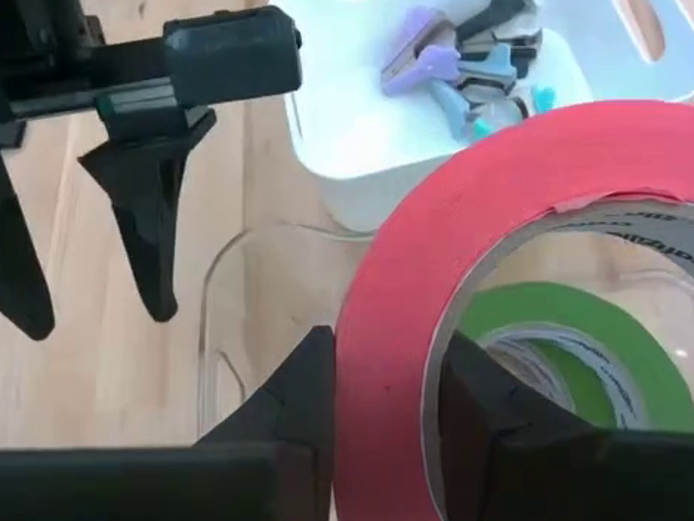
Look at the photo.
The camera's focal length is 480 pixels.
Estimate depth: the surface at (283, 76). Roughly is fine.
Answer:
Judging by eye, the surface at (283, 76) is 5 inches from the camera.
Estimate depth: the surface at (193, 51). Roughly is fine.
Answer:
Judging by eye, the surface at (193, 51) is 5 inches from the camera.
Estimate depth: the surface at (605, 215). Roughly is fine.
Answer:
Judging by eye, the surface at (605, 215) is 4 inches from the camera.
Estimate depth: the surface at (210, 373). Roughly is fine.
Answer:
Judging by eye, the surface at (210, 373) is 11 inches from the camera.
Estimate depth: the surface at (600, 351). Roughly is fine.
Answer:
Judging by eye, the surface at (600, 351) is 8 inches from the camera.
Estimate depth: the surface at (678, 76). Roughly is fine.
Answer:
Judging by eye, the surface at (678, 76) is 9 inches from the camera.
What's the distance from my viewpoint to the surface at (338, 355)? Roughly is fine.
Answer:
Looking through the camera, the surface at (338, 355) is about 3 inches away.
